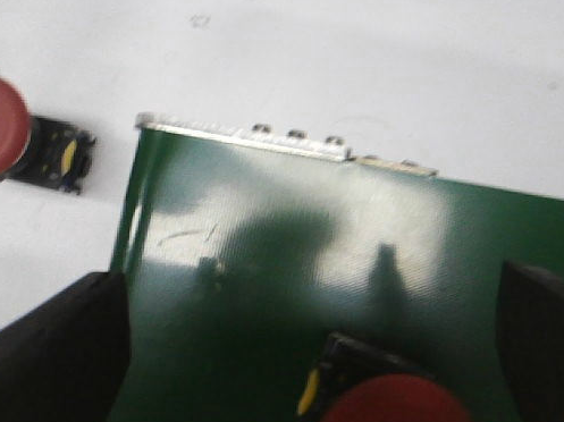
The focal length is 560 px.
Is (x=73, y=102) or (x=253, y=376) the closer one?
(x=253, y=376)

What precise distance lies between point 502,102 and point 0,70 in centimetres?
24.7

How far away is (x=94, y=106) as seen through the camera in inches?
10.82

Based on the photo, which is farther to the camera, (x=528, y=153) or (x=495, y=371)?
(x=528, y=153)

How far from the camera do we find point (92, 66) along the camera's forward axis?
0.276 metres

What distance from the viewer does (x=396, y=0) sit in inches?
10.89

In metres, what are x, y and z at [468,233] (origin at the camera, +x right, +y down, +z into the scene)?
(0.068, 0.008, 0.200)

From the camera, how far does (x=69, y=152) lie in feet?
0.775

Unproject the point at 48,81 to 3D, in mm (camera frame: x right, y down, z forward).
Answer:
(-113, -63, 276)

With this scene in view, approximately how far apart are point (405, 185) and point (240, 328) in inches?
3.08

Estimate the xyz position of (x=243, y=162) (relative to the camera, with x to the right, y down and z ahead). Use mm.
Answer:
(-14, -18, 202)

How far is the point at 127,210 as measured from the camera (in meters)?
0.206

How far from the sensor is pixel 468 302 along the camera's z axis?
199 millimetres

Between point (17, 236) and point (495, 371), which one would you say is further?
point (17, 236)

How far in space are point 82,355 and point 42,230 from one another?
198mm

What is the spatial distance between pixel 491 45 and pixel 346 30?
0.244 feet

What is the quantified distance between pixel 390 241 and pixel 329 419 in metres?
0.073

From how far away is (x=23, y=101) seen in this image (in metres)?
0.203

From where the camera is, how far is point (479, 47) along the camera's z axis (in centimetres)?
27.4

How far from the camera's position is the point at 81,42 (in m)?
0.277

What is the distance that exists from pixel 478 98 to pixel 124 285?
8.67 inches
